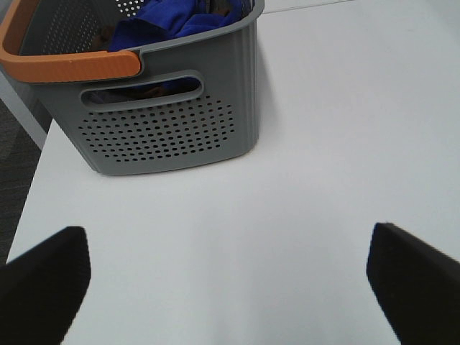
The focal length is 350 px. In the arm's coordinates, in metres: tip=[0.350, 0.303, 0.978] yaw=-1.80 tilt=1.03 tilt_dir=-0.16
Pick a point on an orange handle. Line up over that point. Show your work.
Orange handle: pixel (68, 65)
Where the gripper would land: below the picture
Gap right in the picture ~ -0.144 m
Gap up in the picture ~ 0.206 m
Picture right, in the arm's axes = (cos(yaw), sin(yaw)) = (cos(-1.80), sin(-1.80)) = (-0.227, -0.974)
Picture up, in the arm's axes = (-sin(yaw), cos(yaw)) = (0.974, -0.227)
Move = gap right * picture right + gap up * picture up = -0.144 * (-0.227, -0.974) + 0.206 * (0.974, -0.227) = (0.233, 0.093) m
Goal = tip + move = (0.350, 0.303) + (0.233, 0.093) = (0.583, 0.396) m
Distance to move = sqrt(0.233**2 + 0.093**2) = 0.251 m
Already lined up (within 0.02 m)? 0.251 >= 0.02, so no
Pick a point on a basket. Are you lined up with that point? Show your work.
Basket: pixel (173, 129)
Where the gripper would land: below the picture
Gap right in the picture ~ -0.076 m
Gap up in the picture ~ 0.220 m
Picture right, in the arm's axes = (cos(yaw), sin(yaw)) = (cos(-1.80), sin(-1.80)) = (-0.227, -0.974)
Picture up, in the arm's axes = (-sin(yaw), cos(yaw)) = (0.974, -0.227)
Move = gap right * picture right + gap up * picture up = -0.076 * (-0.227, -0.974) + 0.220 * (0.974, -0.227) = (0.232, 0.024) m
Goal = tip + move = (0.350, 0.303) + (0.232, 0.024) = (0.582, 0.327) m
Distance to move = sqrt(0.232**2 + 0.024**2) = 0.233 m
Lined up (within 0.02 m)? 0.233 >= 0.02, so no
